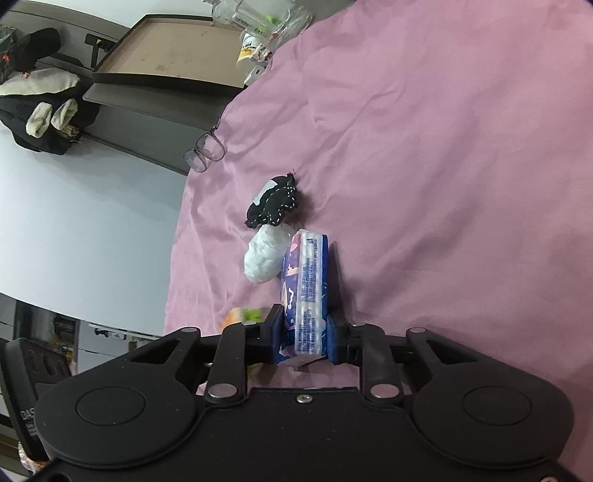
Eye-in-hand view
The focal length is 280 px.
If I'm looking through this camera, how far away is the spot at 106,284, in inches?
Roughly 42.3 inches.
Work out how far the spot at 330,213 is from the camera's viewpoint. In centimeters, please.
Estimated at 18.5 centimeters.
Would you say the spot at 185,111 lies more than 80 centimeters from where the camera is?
No
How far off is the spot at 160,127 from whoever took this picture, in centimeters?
110.8 centimeters.
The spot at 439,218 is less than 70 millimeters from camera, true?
No
